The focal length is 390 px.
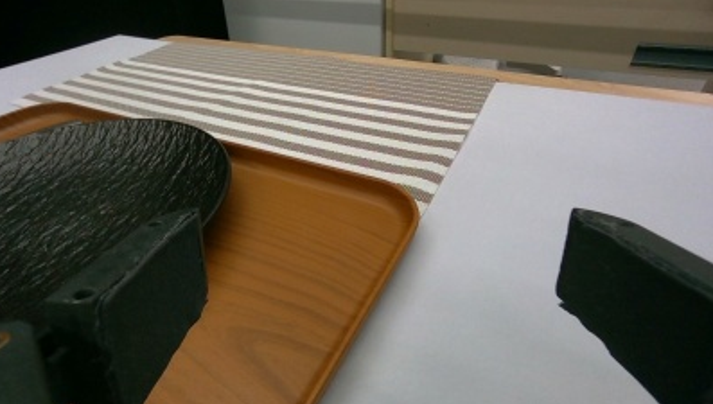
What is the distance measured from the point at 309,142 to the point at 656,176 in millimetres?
234

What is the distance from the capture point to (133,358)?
0.063 meters

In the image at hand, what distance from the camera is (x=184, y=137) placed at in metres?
0.268

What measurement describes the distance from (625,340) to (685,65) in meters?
1.448

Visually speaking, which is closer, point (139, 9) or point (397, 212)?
point (397, 212)

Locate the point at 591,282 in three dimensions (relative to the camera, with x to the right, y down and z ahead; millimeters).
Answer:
(51, 17, 85)

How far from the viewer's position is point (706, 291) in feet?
0.206

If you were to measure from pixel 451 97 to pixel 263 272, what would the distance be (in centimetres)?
25.2

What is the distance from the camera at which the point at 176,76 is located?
44.2 cm

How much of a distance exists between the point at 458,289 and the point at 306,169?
124mm

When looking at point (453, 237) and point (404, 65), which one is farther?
point (404, 65)

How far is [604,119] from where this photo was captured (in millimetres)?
317

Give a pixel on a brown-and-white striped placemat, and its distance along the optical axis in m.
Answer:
[325,92], 0.382 m

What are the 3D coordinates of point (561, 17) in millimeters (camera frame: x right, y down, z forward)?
(627, -568, 1200)

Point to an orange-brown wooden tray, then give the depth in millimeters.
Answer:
(325, 254), 201 millimeters

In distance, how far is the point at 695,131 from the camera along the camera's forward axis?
11.65 inches

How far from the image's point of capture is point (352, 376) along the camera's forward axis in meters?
0.151

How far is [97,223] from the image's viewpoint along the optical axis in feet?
0.703

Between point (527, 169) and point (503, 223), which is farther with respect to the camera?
point (527, 169)
